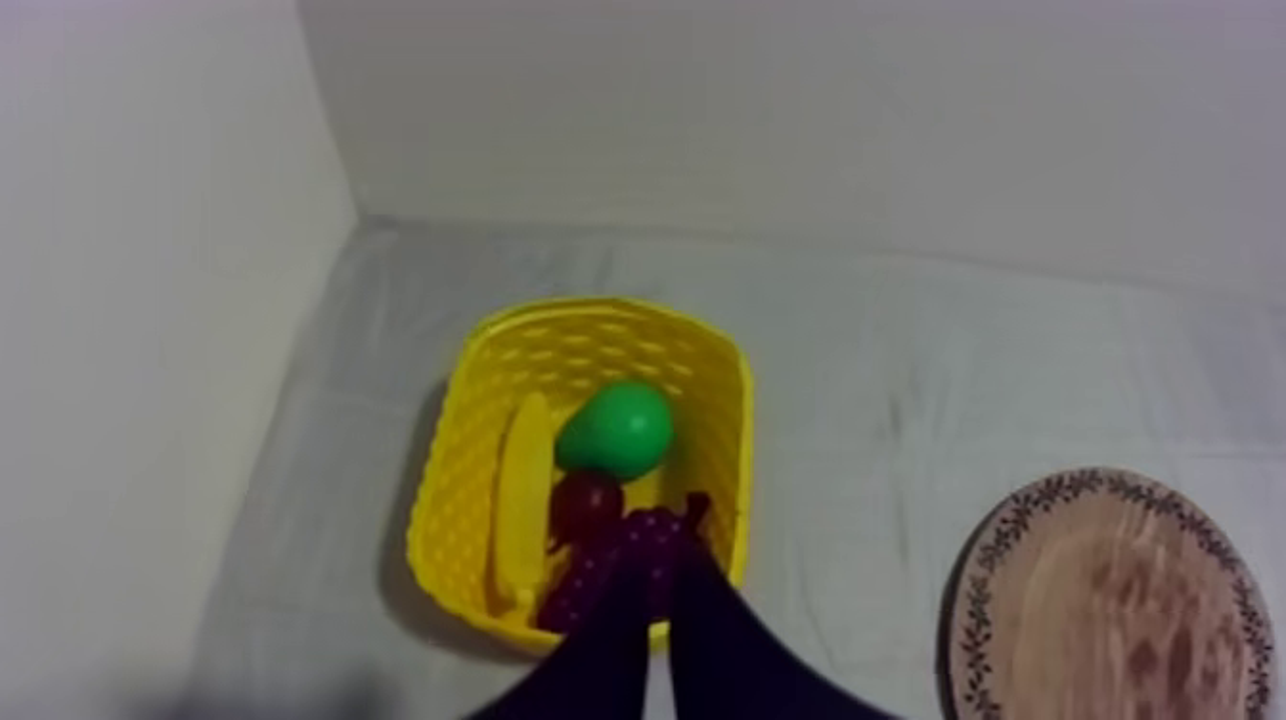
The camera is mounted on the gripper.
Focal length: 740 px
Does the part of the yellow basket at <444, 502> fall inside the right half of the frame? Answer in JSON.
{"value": "no"}
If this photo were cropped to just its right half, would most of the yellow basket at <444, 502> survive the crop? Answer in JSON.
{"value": "no"}
